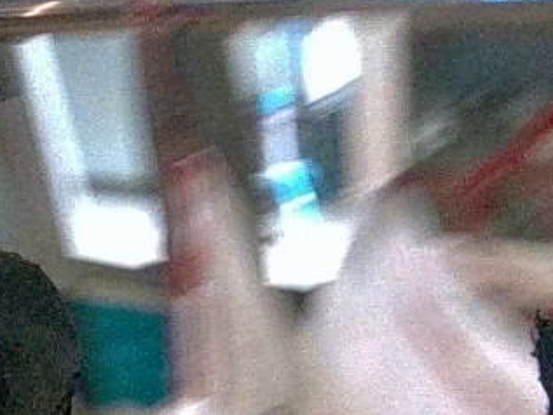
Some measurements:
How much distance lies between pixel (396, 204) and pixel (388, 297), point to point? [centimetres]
5.1
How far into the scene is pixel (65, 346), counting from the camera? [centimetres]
8.8
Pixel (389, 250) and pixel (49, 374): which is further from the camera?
pixel (389, 250)
